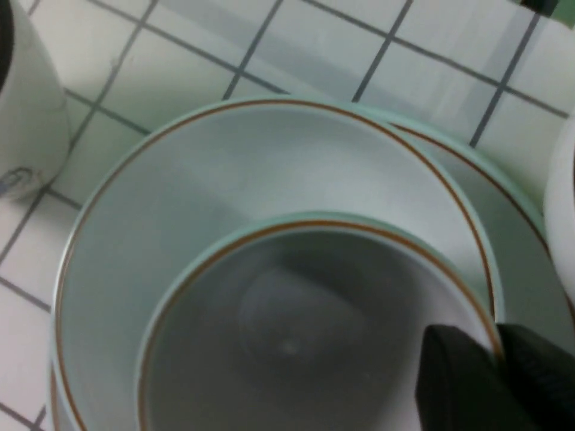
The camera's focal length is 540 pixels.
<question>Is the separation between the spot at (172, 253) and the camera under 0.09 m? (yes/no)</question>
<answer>No.</answer>
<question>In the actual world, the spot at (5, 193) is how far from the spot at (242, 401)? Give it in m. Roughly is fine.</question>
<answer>0.12 m.</answer>
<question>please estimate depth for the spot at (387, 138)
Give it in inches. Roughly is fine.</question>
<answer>7 in.</answer>
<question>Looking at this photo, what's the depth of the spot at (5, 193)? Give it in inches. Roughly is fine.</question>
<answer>8 in.</answer>
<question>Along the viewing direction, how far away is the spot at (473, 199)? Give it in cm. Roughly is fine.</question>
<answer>19 cm.</answer>
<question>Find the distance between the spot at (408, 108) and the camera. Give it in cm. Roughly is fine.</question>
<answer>21 cm.</answer>
